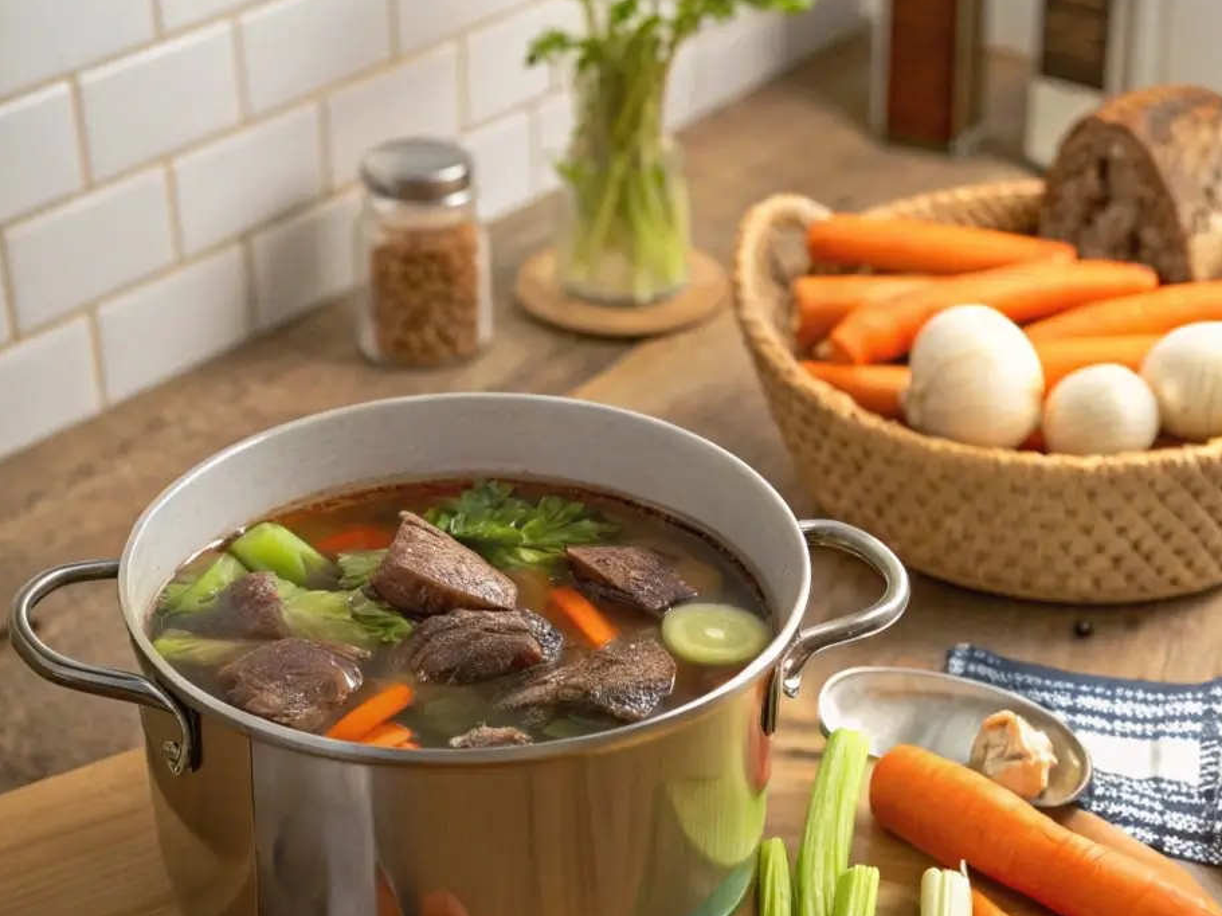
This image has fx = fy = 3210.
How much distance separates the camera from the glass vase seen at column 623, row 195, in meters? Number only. 1.632
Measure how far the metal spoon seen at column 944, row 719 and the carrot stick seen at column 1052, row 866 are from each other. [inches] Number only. 4.8
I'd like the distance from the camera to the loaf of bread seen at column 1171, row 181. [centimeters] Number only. 151.1
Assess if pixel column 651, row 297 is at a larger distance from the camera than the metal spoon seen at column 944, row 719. yes
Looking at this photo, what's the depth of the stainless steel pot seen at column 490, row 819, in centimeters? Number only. 105.4
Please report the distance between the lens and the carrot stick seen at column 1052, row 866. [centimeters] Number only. 118.8
